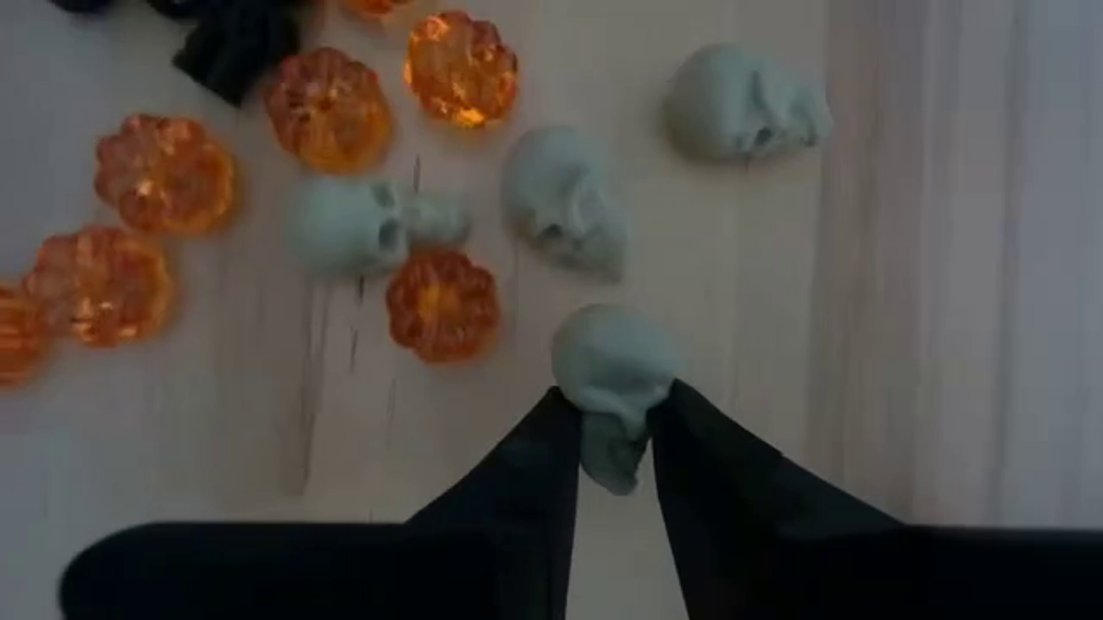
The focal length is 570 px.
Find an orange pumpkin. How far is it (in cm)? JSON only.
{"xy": [442, 293], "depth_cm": 11.2}
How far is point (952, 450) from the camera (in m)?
0.135
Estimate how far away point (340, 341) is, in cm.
11.8
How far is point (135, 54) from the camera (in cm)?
11.4
